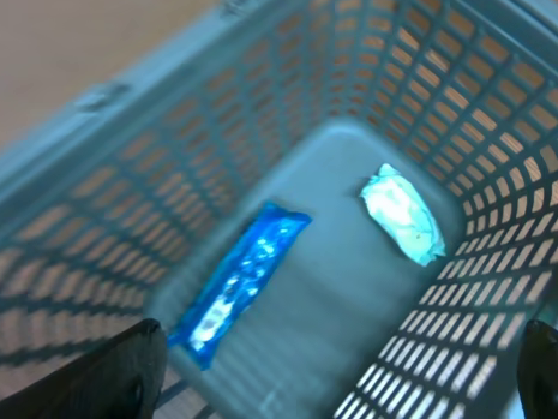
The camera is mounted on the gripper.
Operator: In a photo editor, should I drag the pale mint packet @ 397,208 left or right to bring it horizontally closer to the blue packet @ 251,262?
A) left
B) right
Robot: A)
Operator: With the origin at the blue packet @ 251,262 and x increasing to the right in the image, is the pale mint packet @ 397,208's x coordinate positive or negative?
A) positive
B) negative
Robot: A)
